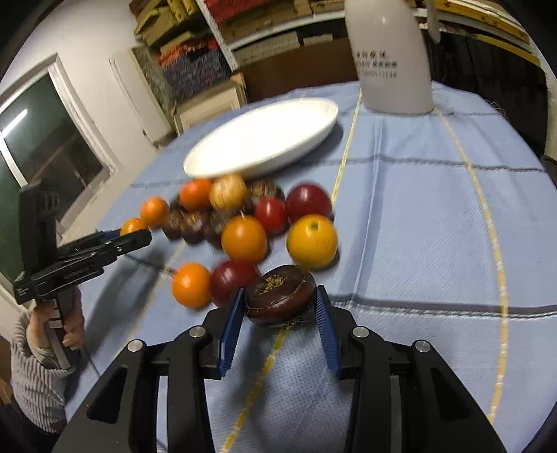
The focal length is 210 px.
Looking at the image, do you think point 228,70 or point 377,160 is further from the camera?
point 228,70

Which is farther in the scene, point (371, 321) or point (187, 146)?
point (187, 146)

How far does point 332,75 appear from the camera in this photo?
33.26 inches

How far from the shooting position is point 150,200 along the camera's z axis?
265 millimetres

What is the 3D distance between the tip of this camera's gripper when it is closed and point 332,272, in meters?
0.043

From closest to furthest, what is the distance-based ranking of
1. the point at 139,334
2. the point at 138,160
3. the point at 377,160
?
the point at 139,334
the point at 377,160
the point at 138,160

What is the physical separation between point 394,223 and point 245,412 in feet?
0.577

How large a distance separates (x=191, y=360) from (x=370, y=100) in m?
0.416

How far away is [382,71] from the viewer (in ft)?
0.753

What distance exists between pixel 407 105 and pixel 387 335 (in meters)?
0.342

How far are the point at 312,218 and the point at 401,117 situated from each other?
0.938ft

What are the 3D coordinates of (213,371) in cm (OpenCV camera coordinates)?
(-2.3, 4.7, 6.2)

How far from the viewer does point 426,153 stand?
7.68 inches

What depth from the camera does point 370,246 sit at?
151 millimetres

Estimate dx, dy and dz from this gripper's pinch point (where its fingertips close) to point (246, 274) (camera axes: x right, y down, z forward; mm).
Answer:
(-23, -12, 9)

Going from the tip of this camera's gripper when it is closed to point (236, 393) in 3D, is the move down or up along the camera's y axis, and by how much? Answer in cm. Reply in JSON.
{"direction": "down", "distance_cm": 6.6}

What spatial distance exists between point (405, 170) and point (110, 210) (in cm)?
66.6

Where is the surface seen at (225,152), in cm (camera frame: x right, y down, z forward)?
(-9.9, -15.5, 35.9)

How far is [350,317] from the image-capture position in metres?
0.088

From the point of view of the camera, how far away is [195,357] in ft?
0.202

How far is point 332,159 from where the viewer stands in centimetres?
24.3

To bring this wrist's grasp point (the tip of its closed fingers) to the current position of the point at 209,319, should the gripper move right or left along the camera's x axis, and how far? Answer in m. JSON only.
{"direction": "left", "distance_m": 0.033}

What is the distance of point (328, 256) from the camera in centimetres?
14.0

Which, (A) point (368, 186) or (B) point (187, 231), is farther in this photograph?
(B) point (187, 231)

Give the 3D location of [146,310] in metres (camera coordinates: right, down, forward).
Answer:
(-0.142, 0.077, 0.186)

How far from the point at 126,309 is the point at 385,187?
1.037ft

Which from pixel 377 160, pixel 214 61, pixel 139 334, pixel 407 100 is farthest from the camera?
pixel 214 61
